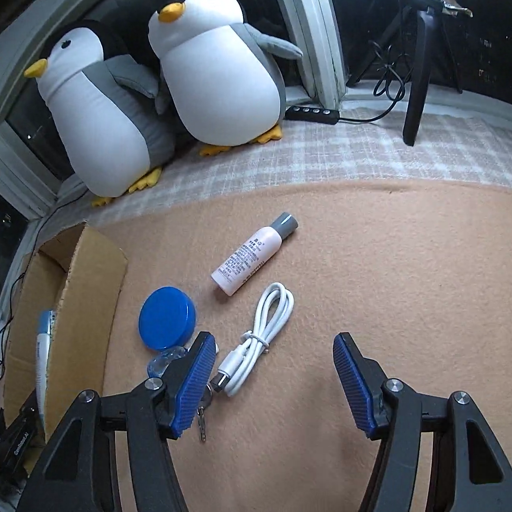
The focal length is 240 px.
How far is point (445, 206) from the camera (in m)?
0.157
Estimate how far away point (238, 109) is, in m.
0.203
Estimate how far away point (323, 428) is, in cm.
11.8
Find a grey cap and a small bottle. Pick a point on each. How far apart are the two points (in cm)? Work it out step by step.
Grey cap: pixel (286, 223), depth: about 17.0 cm
Small bottle: pixel (257, 249), depth: about 16.3 cm
Difference across the image: about 2.8 cm
Depth difference = 17.0 - 16.3 = 0.7 cm
Total distance = sqrt(difference across the image^2 + depth difference^2) = sqrt(2.8^2 + 0.7^2) = 2.9 cm
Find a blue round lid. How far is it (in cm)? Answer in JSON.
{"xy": [168, 313], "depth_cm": 16.5}
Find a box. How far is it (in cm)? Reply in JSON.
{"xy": [76, 272], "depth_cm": 14.7}
